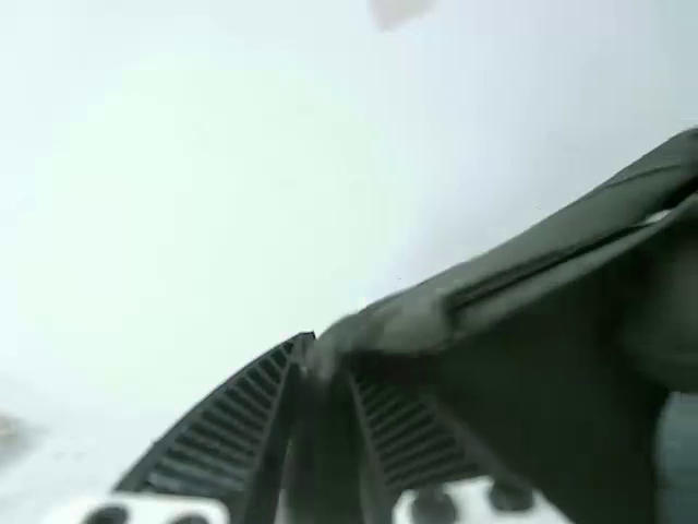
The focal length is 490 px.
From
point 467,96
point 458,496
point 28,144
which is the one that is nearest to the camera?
point 458,496

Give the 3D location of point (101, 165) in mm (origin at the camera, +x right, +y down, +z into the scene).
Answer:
(-226, -89, 455)

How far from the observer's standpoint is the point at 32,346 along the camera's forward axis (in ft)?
1.480

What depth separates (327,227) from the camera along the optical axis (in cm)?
49.8

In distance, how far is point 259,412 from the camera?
0.102 m

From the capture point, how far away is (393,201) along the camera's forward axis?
0.514 m

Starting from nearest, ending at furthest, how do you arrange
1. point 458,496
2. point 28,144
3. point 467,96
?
point 458,496, point 28,144, point 467,96

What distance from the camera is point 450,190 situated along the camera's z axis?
52.8 cm

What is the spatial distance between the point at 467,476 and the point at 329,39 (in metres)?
0.502

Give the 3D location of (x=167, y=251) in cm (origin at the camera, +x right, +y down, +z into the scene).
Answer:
(-17.0, -1.0, 46.6)

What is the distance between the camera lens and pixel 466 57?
53.1 cm

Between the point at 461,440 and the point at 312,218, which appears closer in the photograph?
the point at 461,440

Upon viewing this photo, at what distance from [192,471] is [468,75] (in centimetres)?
53.0

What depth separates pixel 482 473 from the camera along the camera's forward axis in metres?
0.083

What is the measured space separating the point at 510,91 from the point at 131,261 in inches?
16.87

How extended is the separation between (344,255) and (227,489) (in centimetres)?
42.3

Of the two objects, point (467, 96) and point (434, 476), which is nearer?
point (434, 476)

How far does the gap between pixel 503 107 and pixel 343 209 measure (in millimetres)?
211

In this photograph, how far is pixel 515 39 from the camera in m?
0.537

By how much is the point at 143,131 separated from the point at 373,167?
8.83 inches

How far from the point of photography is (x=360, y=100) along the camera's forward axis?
0.510 metres

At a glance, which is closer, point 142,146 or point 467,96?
point 142,146

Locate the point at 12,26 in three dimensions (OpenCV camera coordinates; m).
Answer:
(-0.301, -0.212, 0.440)
